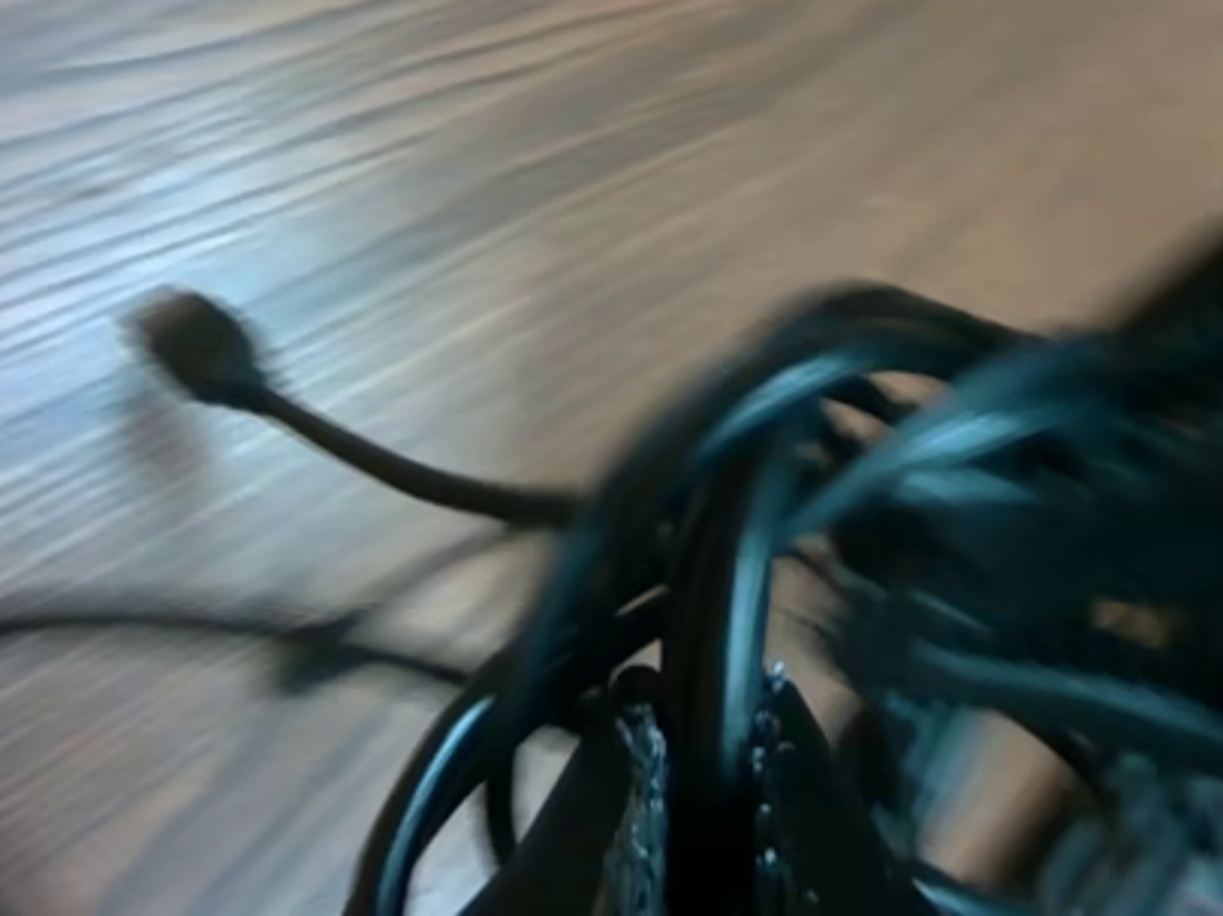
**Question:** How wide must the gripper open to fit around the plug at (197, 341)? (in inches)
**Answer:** 0.9 inches

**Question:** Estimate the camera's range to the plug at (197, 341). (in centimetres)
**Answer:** 24.7 centimetres

